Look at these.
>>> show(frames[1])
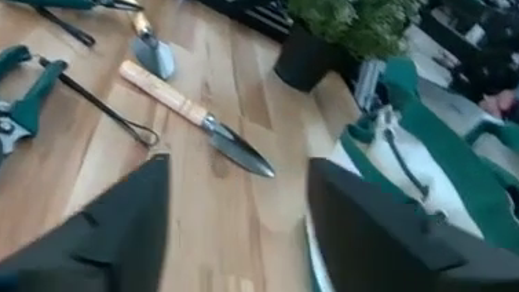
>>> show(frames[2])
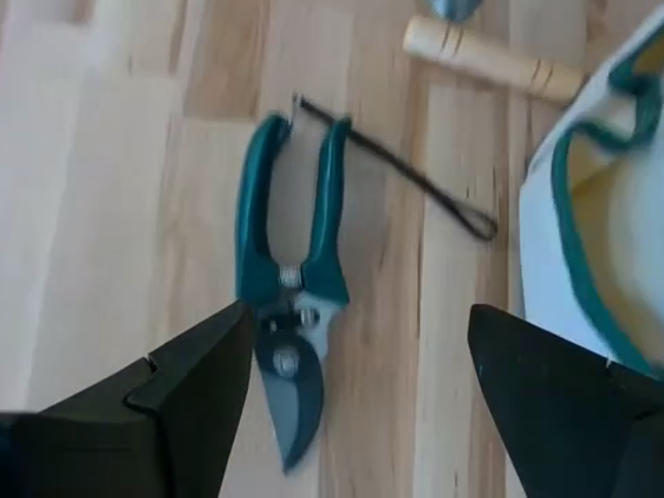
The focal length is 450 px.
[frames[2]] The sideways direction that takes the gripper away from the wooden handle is left.
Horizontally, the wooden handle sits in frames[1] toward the left.
